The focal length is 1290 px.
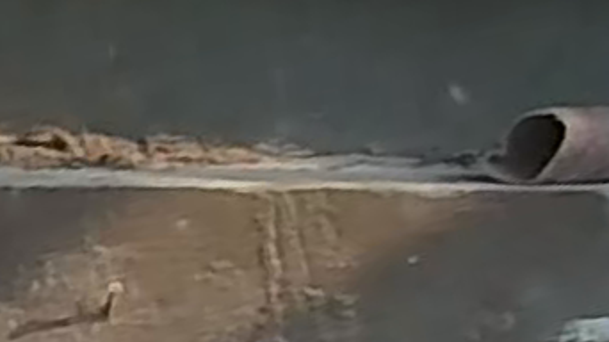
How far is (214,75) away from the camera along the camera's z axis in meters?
0.406

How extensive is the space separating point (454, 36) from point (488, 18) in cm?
1.2

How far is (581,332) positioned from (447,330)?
1.36 inches

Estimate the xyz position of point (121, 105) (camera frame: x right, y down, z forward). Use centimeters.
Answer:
(-5.7, -2.0, 39.8)

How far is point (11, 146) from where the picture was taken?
1.205ft

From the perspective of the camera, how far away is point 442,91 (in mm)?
421

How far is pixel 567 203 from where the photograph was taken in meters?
0.328

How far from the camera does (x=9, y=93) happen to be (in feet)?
1.283

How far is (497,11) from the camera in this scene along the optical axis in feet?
1.377

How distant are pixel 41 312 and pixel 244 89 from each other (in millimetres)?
128

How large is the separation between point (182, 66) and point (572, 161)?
0.129 m

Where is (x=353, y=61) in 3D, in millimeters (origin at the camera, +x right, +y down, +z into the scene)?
(15, -35, 414)

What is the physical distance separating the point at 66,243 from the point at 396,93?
0.488 ft

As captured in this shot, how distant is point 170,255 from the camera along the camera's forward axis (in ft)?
1.013

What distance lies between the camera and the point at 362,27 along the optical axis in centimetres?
41.2

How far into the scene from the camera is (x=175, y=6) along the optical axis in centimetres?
40.0

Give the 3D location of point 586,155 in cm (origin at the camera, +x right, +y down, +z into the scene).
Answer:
(7.2, -0.4, 33.8)

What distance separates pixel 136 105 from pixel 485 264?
12.9 centimetres
